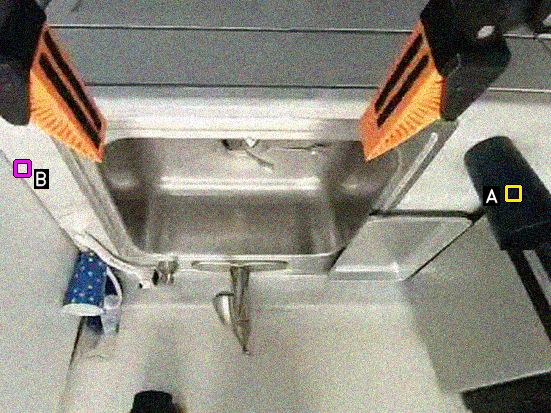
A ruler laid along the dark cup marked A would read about 17.5 centimetres.
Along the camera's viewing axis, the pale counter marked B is 53.6 centimetres out.
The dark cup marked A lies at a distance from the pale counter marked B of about 74.1 centimetres.
